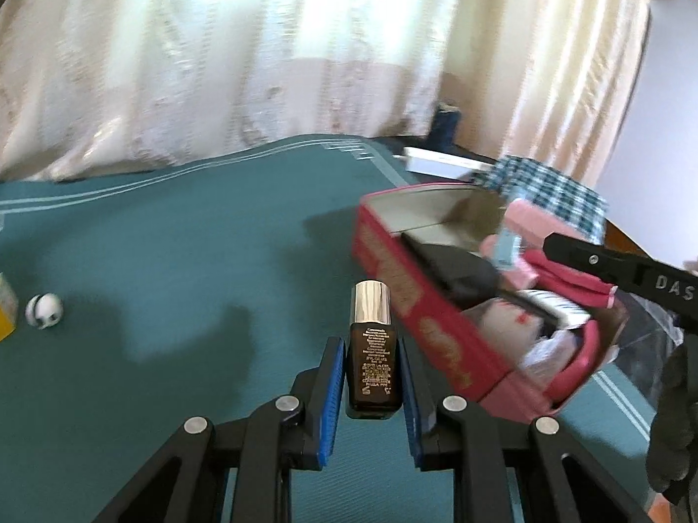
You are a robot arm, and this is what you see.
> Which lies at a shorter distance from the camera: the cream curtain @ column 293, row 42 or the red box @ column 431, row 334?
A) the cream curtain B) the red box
B
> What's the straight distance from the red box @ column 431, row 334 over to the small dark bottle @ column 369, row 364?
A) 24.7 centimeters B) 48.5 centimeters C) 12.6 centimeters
C
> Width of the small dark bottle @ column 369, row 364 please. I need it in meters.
0.019 meters
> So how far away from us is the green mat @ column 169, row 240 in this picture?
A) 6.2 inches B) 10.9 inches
B
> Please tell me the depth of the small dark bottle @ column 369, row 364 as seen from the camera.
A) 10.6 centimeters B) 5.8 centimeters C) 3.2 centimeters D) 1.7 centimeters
A
